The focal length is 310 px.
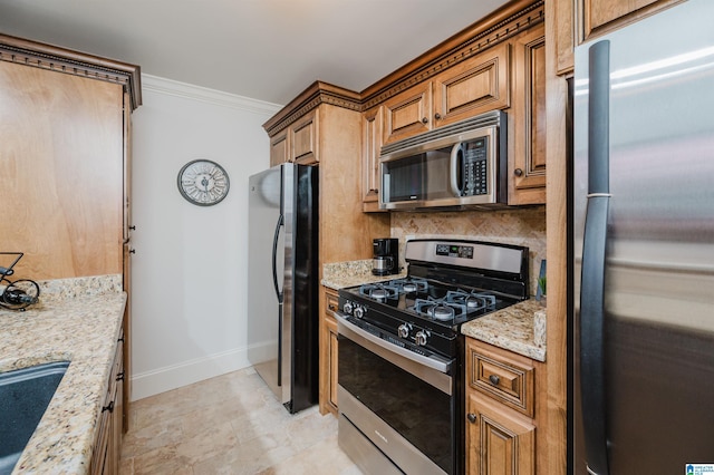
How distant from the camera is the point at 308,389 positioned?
231cm

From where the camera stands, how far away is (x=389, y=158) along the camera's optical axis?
208cm

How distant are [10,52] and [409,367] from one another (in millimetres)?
2532

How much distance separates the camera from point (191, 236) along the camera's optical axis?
2.73m

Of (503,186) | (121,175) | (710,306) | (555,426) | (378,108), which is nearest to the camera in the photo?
(710,306)

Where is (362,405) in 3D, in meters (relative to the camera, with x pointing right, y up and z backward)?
(0.03, -0.94, -1.75)

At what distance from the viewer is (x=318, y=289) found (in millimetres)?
2311

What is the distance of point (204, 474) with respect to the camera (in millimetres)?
1747

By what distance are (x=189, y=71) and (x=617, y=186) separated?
273 centimetres

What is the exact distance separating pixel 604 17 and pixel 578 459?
1.22 meters

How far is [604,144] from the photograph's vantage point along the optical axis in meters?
0.77

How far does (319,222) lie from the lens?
230 cm

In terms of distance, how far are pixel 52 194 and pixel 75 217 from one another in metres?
0.16

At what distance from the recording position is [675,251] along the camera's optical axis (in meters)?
0.68

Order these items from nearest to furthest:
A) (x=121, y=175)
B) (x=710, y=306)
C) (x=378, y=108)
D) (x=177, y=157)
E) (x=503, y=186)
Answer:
(x=710, y=306) → (x=503, y=186) → (x=121, y=175) → (x=378, y=108) → (x=177, y=157)

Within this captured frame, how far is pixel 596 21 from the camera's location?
2.93 ft

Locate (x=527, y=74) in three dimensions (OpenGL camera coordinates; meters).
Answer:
(0.77, 0.74, -1.43)

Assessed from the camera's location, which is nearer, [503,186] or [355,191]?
[503,186]

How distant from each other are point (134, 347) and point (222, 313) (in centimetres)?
69

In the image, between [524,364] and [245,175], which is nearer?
[524,364]

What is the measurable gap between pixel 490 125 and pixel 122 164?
2.09m

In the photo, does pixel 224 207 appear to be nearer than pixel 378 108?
No

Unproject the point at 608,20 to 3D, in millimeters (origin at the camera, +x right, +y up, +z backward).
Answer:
(696, 600, -868)
